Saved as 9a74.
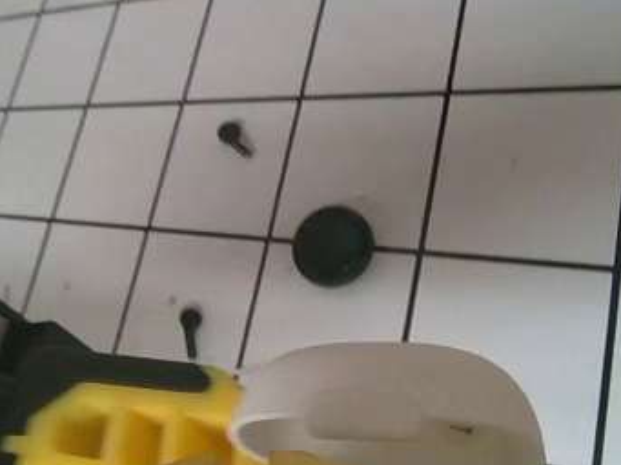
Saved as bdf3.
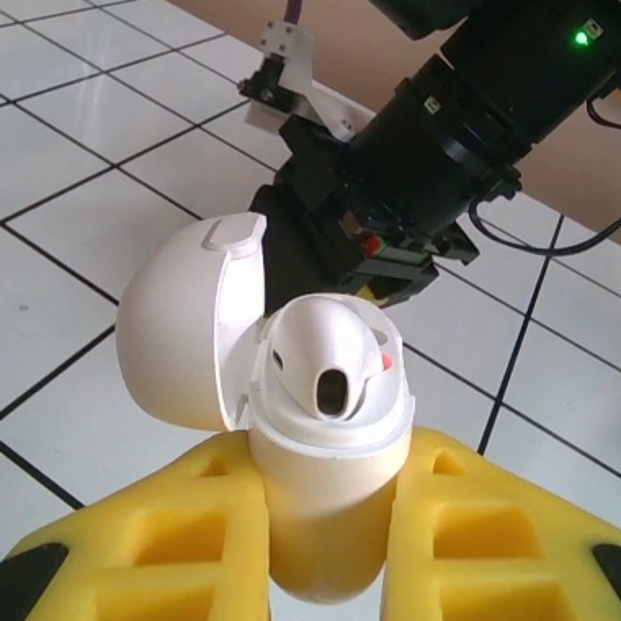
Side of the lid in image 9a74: right.
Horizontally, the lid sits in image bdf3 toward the left.
